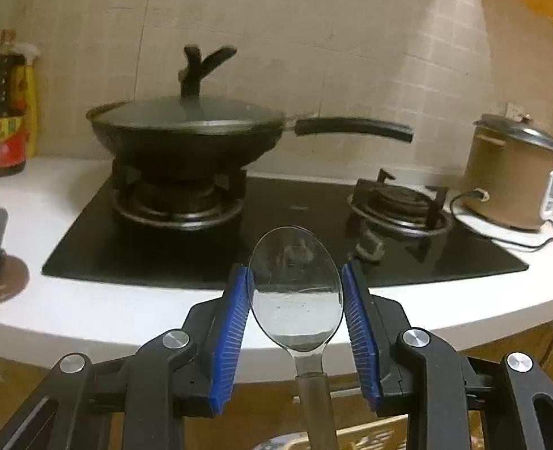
- Say how much deeper point (401, 9) sits than point (260, 224). Report lengths in millimetres. Answer in JSON.
- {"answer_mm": 206}
- Which one's further back, point (370, 369) or point (90, 242)? Answer in JSON.
- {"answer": "point (90, 242)"}
- Need depth of point (398, 289) from the camera. Report lengths in millimetres. Answer in JSON.
- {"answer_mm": 414}
- Give me the depth of point (421, 379). Report lengths in millimetres. Answer in JSON.
- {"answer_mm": 68}
- please estimate depth for point (66, 87)
Report lengths in millimetres. Answer in JSON.
- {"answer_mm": 668}
